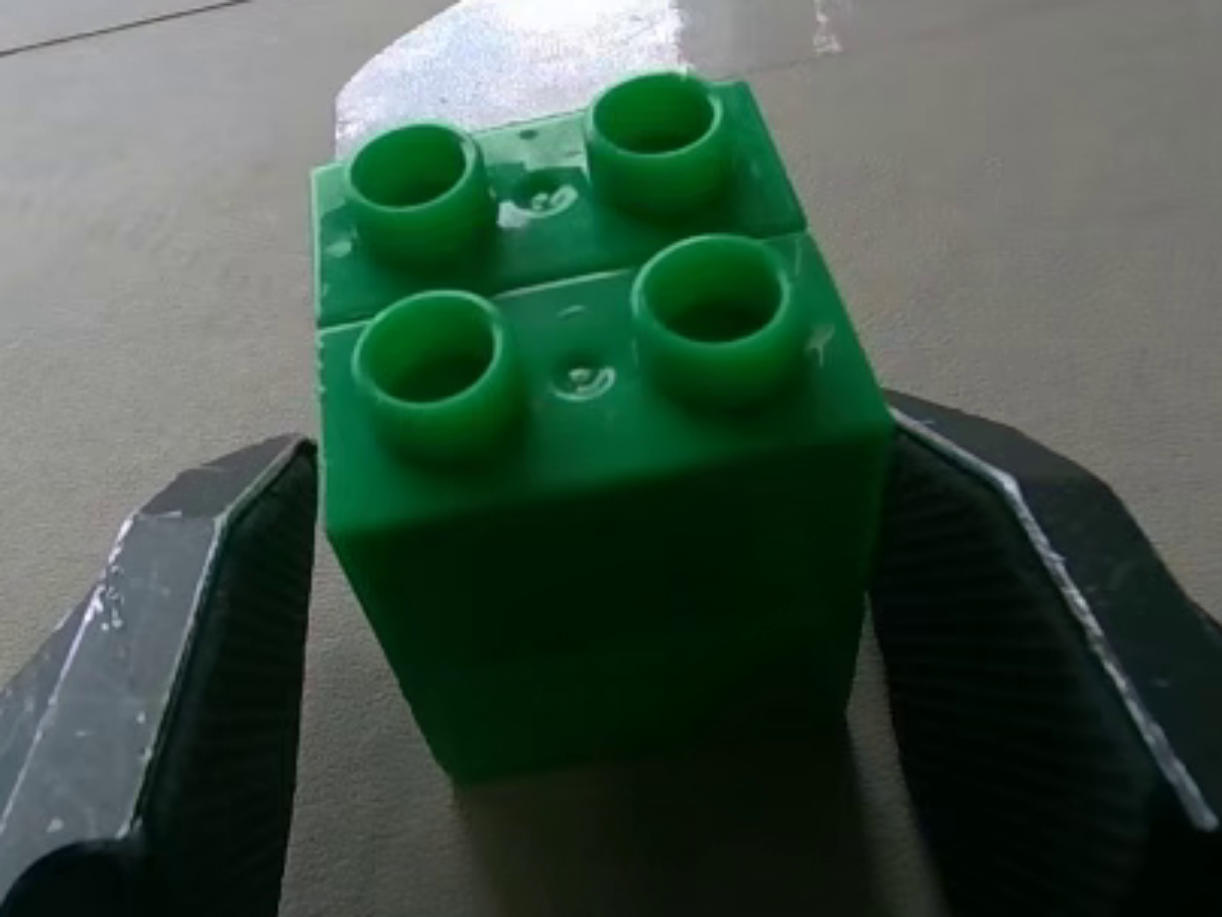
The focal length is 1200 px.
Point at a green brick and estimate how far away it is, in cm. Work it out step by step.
Pixel: (494, 213)
Endpoints: (312, 242), (773, 143)
Span in the image = √((773 − 312)² + (242 − 143)²) = 472 px
Physical span ≈ 3.6 cm
Distance from the camera = focal length × physical span ÷ span in the image = 1200 × 3.6 ÷ 472 = 9.2 cm
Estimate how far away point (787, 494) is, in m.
0.07
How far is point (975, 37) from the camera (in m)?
0.15
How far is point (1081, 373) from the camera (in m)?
0.11
